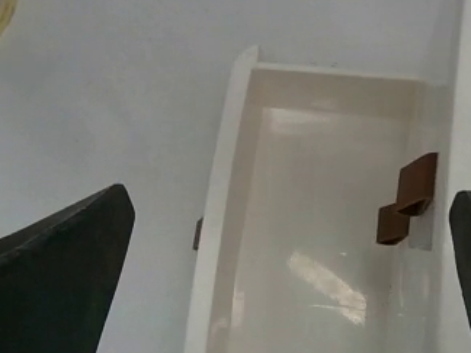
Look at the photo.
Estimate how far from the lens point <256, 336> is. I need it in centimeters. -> Estimated at 42.3 centimeters.
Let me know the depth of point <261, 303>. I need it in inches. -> Its depth is about 16.9 inches.
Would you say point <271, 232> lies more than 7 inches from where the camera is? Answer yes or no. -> Yes
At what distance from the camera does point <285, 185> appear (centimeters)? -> Maybe 45.2 centimeters.
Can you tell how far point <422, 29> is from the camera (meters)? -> I'd estimate 0.473 meters.
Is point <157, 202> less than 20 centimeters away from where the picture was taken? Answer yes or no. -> No
